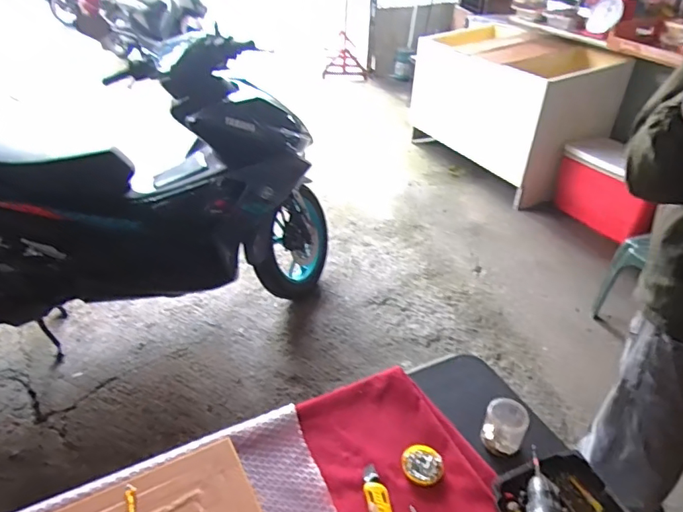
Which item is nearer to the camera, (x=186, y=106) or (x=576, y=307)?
(x=186, y=106)

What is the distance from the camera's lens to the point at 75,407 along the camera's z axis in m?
1.764

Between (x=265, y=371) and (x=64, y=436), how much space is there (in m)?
0.703

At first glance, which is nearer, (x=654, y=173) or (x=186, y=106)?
(x=654, y=173)

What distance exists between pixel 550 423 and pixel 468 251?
1.155 m

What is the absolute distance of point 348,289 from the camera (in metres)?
2.426

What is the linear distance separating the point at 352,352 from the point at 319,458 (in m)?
1.308

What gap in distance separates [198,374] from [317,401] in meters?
1.235

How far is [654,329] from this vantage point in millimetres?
935

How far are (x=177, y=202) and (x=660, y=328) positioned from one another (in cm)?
142.4

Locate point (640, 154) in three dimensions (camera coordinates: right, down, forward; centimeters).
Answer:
(42.0, -14.3, 71.0)

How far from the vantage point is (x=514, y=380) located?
2.006 metres

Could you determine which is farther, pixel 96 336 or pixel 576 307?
pixel 576 307

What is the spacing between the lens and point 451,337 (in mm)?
2175

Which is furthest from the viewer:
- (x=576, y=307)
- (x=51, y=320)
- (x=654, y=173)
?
(x=576, y=307)

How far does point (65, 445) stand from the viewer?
1695 millimetres

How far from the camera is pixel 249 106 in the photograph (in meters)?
1.767

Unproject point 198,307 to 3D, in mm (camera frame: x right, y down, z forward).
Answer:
(-640, 229, 2256)

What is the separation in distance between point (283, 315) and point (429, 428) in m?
1.491

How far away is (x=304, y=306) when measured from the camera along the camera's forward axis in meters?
2.309

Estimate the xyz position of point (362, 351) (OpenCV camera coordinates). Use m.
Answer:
(0.087, 0.397, 2.098)

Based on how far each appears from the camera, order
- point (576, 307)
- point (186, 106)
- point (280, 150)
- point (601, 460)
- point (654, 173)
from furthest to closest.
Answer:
1. point (576, 307)
2. point (280, 150)
3. point (186, 106)
4. point (601, 460)
5. point (654, 173)

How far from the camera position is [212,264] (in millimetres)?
2133
